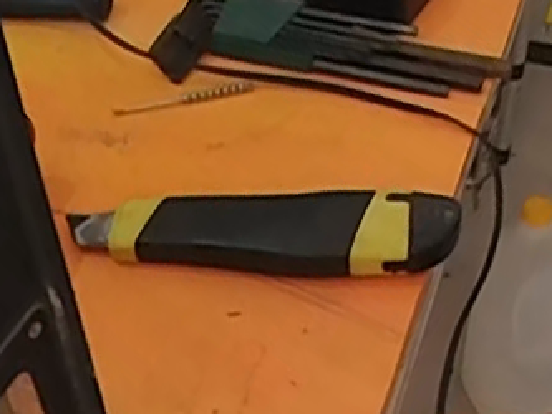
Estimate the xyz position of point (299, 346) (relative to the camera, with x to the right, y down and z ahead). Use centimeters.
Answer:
(0.9, 5.4, 36.9)

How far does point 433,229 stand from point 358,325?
1.96 inches

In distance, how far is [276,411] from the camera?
13.70 inches

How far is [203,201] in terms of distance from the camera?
16.13 inches

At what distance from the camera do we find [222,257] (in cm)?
39.7

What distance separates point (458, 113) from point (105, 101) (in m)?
0.17

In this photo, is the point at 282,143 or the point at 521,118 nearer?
the point at 282,143

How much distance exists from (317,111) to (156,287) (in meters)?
0.13

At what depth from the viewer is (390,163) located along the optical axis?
466 mm

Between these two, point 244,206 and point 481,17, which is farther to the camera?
point 481,17

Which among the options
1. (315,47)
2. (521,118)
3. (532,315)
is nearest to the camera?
(315,47)

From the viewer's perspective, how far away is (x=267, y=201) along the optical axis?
15.78 inches

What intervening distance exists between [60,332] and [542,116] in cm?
102.9

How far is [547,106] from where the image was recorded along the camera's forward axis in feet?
3.84

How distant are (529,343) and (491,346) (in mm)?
33

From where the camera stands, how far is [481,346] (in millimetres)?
839

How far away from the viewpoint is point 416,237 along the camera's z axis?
1.264 feet

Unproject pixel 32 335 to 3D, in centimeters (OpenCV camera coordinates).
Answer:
(-5.3, 2.8, 21.1)

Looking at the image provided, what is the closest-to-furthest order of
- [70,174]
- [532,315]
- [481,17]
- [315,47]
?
[70,174]
[315,47]
[481,17]
[532,315]

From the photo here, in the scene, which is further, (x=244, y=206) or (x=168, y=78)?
(x=168, y=78)

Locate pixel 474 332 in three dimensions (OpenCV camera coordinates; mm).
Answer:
(174, 109, 839)

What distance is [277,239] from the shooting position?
387 mm

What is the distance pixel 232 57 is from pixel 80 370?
0.940 ft
